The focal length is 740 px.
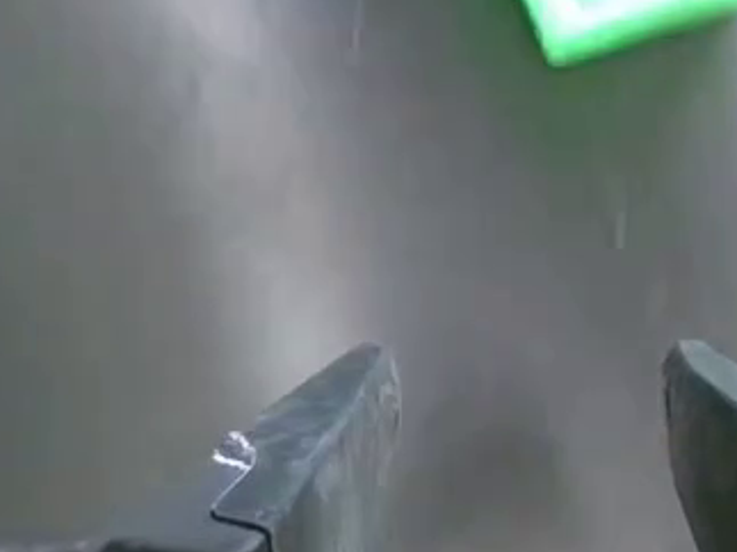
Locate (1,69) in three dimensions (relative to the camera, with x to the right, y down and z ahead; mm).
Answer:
(-131, -75, 287)

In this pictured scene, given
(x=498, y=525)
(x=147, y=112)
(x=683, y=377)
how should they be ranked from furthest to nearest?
1. (x=147, y=112)
2. (x=498, y=525)
3. (x=683, y=377)

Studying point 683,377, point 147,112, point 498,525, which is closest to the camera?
point 683,377

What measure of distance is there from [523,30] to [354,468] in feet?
0.775

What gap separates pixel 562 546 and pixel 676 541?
40 millimetres

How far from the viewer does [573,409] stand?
0.251m

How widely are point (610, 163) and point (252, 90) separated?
13.5cm

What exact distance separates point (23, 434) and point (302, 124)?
139mm

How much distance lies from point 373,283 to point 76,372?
0.102 meters

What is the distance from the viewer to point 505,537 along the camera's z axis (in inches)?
9.65

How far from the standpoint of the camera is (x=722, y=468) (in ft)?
0.265

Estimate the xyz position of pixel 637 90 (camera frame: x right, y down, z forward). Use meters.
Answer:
(0.104, -0.072, 0.272)

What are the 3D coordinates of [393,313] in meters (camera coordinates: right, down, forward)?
(0.010, 0.013, 0.260)

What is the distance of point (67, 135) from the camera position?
280mm

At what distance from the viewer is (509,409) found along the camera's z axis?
25.1cm

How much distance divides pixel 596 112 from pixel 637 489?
0.454 feet

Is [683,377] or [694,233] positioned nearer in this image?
[683,377]

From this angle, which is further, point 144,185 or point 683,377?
point 144,185

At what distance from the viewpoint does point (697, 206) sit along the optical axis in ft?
0.860

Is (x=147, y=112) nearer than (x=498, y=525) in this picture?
No

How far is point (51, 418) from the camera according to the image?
0.260m

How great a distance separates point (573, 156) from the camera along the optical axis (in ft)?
0.879

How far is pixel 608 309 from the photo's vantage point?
257 millimetres
